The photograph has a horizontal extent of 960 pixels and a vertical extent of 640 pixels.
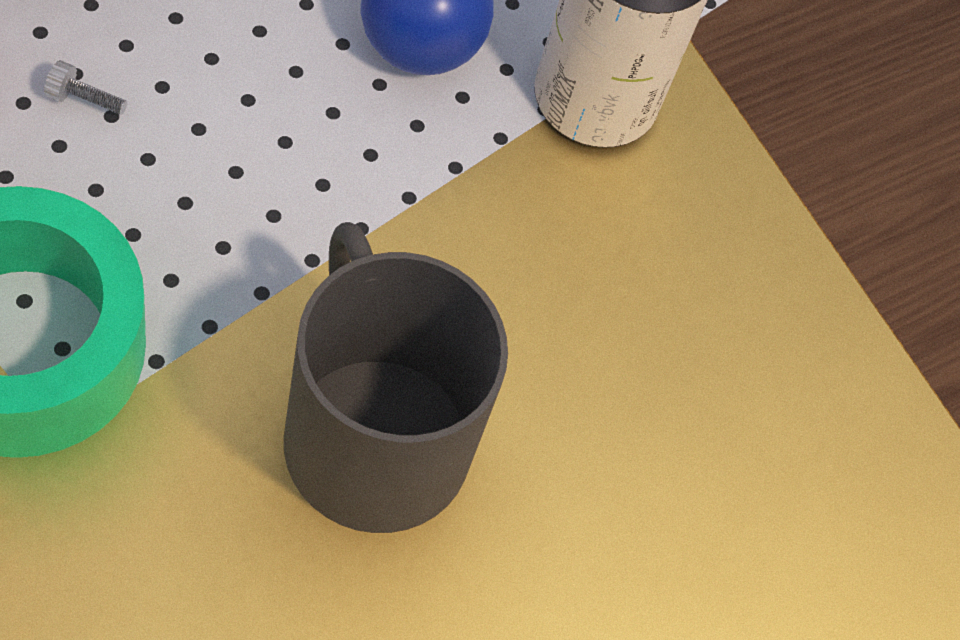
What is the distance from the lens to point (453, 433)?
0.709 meters

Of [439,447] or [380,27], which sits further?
[380,27]

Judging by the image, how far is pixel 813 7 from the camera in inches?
78.29

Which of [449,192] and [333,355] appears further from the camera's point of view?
[449,192]

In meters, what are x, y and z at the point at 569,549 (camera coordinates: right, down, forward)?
(0.041, 0.104, 0.806)

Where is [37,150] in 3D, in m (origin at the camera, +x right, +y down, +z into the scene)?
(-0.214, -0.082, 0.858)

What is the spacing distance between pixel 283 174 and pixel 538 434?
7.12 inches

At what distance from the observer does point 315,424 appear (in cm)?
72.7

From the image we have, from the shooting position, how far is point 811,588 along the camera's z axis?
81.6cm

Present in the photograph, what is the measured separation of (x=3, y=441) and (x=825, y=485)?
14.86 inches

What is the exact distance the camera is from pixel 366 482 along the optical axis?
0.745m

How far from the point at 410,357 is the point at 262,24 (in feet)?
0.679

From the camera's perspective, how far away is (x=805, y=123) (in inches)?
75.34

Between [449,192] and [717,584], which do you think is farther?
[449,192]

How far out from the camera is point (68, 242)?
79.2cm

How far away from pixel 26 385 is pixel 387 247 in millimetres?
195

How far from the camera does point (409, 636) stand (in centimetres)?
77.6
